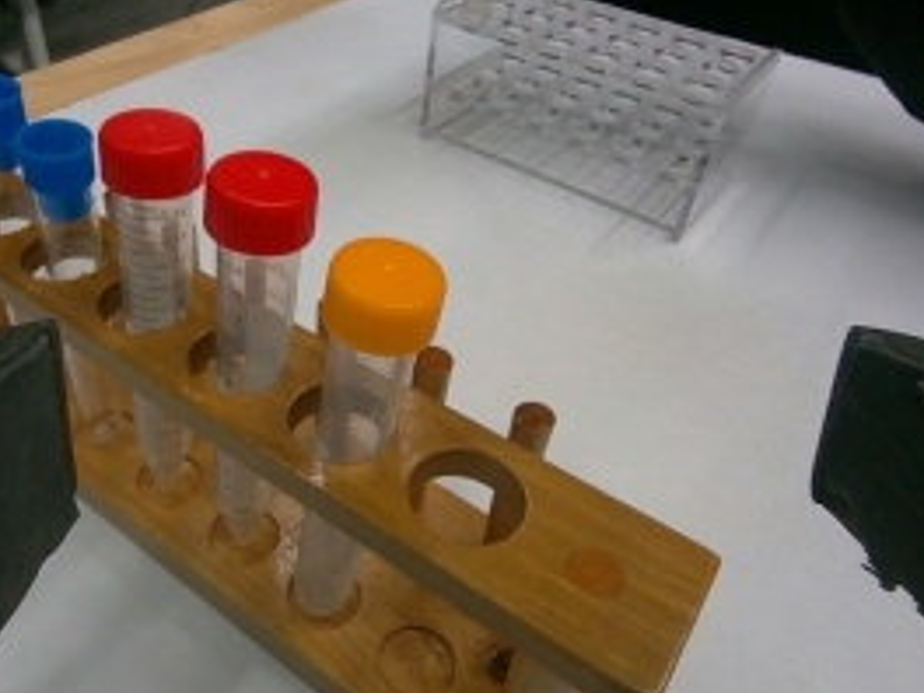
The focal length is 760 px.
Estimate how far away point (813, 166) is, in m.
0.43
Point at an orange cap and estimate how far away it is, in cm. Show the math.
Position in the image: (383, 281)
Edge pixels: (326, 282), (438, 310)
Apparent span = sqrt((438 - 326)^2 + (310 - 282)^2) = 115 px
Real span ≈ 2.0 cm
Distance from the camera = focal length * real span / apparent span = 760 * 2.0 / 115 = 13.2 cm
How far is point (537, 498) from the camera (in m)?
0.15
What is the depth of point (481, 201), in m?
0.38
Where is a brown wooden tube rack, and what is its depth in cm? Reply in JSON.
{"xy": [579, 589], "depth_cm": 13.2}
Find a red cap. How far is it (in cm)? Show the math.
Position in the image: (260, 183)
Edge pixels: (208, 203), (316, 203)
Apparent span = 316 - 208 = 108 px
Real span ≈ 2.0 cm
Distance from the camera = focal length * real span / apparent span = 760 * 2.0 / 108 = 14.1 cm
